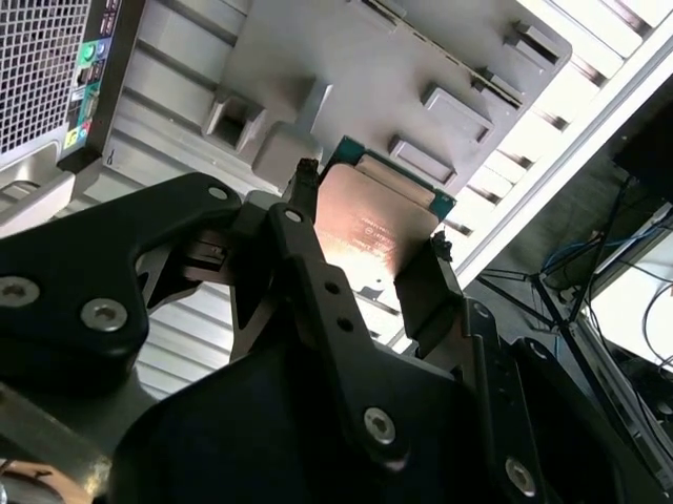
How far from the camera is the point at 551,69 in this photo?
0.941 ft

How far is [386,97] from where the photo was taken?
1.067 feet

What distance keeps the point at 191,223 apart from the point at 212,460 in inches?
2.08

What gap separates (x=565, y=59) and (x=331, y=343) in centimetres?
30.2

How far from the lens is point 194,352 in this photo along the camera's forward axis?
50.7cm

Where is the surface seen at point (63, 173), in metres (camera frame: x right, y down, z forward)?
(-0.206, -0.058, 0.315)

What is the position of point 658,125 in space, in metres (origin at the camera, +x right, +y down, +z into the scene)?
(0.869, -0.335, 1.105)

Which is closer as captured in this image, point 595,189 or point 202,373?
point 202,373

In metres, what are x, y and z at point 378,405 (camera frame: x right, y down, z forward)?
(0.007, 0.024, 0.065)

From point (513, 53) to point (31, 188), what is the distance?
1.183ft

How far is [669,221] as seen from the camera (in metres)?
1.026

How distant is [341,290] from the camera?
0.086 meters

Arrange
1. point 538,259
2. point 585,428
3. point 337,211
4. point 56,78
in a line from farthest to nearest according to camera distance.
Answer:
point 538,259 > point 56,78 > point 337,211 > point 585,428

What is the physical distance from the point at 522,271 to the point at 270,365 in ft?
5.024

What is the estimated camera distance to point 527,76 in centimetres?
31.0

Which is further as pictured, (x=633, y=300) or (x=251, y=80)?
(x=633, y=300)

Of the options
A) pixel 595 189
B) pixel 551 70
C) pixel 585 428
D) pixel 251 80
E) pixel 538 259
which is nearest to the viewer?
pixel 585 428

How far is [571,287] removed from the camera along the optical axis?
141.3 cm

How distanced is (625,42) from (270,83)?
0.264 metres

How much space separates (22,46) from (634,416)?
52.28 inches

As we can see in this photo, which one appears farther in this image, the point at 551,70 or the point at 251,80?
the point at 251,80

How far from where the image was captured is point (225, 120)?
0.327 m

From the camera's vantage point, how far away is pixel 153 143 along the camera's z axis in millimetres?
363
